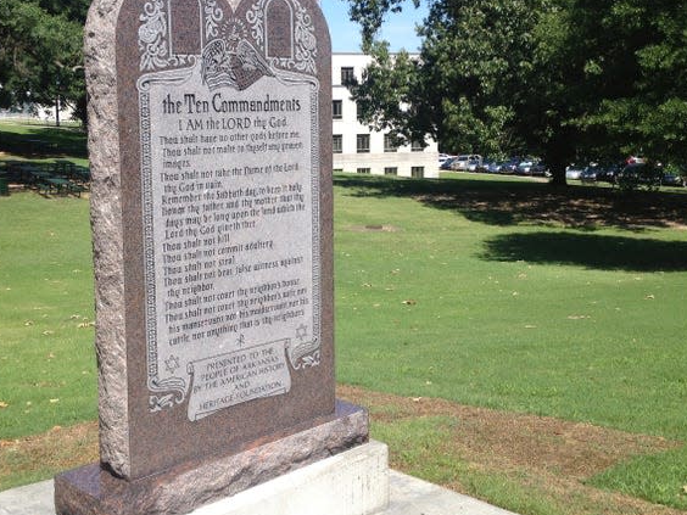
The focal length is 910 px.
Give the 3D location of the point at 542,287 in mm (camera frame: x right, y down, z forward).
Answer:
(3827, 579, 17782)

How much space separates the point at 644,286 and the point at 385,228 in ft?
38.9

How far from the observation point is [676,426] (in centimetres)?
755

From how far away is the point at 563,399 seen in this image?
27.7ft

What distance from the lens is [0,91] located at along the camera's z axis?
45.8 meters

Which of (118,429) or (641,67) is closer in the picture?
(118,429)

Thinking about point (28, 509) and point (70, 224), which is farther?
point (70, 224)

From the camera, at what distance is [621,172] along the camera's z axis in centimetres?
2828

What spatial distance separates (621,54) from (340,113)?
55178mm

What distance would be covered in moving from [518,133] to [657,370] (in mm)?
26562

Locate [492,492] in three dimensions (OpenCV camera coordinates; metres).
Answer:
(1.00, 1.57, 6.24)

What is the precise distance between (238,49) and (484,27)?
1171 inches

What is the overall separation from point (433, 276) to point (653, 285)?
14.0 ft

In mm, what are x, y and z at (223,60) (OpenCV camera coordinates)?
(-685, -1128, 5124)

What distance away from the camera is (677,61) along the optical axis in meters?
18.6

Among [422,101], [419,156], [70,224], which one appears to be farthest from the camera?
[419,156]

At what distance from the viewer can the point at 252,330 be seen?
5468 mm

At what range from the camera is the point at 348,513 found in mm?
5827

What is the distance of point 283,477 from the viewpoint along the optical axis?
5.54m

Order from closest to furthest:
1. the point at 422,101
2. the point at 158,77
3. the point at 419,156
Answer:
the point at 158,77 → the point at 422,101 → the point at 419,156

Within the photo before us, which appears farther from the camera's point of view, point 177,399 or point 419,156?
point 419,156

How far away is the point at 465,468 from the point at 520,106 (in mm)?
28304

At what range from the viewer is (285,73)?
553 centimetres
